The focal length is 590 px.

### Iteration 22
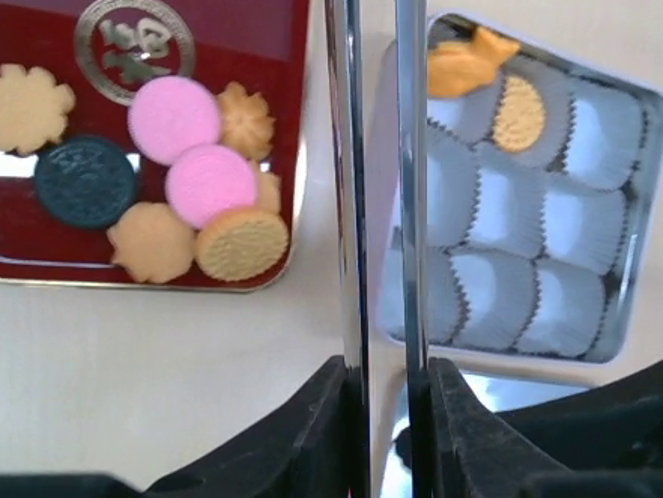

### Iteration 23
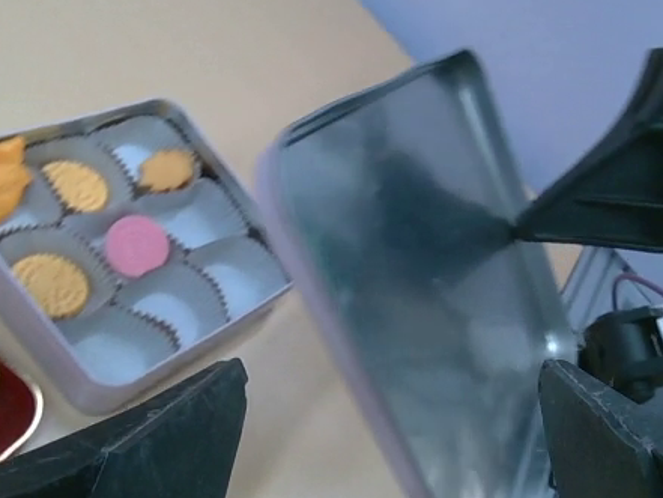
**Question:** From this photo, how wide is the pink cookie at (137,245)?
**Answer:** 0.044 m

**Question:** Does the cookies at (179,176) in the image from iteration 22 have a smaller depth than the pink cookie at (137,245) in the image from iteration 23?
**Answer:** Yep

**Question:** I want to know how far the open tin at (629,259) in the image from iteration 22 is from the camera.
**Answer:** 0.397 m

